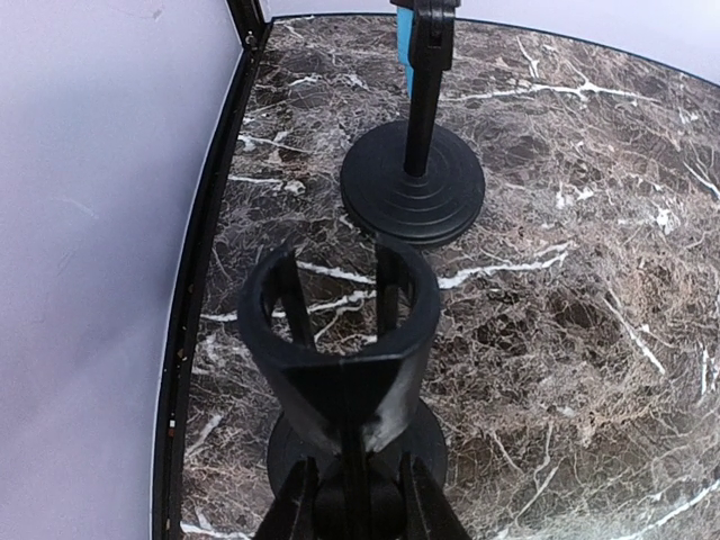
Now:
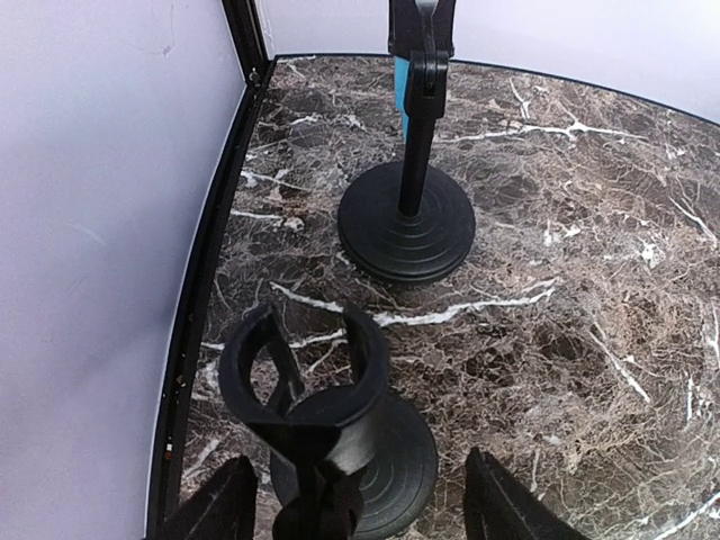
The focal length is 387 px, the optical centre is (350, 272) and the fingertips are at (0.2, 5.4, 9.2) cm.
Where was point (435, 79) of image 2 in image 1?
[442, 27]
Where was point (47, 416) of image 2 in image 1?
[42, 398]
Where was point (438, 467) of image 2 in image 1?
[448, 441]
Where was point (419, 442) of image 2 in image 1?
[428, 415]
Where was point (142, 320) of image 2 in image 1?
[140, 292]
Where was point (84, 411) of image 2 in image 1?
[82, 389]
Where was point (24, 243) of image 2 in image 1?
[9, 219]
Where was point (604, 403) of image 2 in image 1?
[619, 373]
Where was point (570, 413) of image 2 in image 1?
[585, 384]
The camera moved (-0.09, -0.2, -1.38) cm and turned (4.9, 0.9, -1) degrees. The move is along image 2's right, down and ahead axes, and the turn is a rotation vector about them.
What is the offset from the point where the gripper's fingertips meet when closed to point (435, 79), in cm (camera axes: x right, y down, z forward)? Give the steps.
Same point in image 1: (442, 27)
Lens distortion: too large to triangulate
Estimated depth ≈ 17.3 cm
Right of the camera ≈ 4.2 cm
Down from the camera ≈ -9.6 cm
Offset = (right, down, depth) − fingertips = (4.2, -9.6, 17.3) − (0.2, 5.4, 9.2) = (4.0, -15.0, 8.1) cm
Would the fingertips close on that exact spot? no
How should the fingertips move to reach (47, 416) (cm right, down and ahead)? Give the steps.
Same point in image 1: (42, 398)
Lens distortion: significant, but it mostly cancels in the depth
With the camera's turn undone = (42, 398) rotated by (-4.9, -0.9, 1) degrees = (19, 432)
Disparity in x = 19 − 47 = -28 px
Pixels from centre = 19 − 350 = -331 px
Depth = (focal length × move right − pixels from centre × move ahead) / disparity = (387 × (-0.09) − (-331) × (-1.38)) / (-28) = (-34.83 − 456.78) / (-28) = -491.61 / (-28) = 17.6 cm
Right of the camera ≈ -18.7 cm
Down from the camera ≈ 8.9 cm
Offset = (right, down, depth) − fingertips = (-18.7, 8.9, 17.6) − (0.2, 5.4, 9.2) = (-18.9, 3.5, 8.4) cm
Would the fingertips close on that exact spot? no
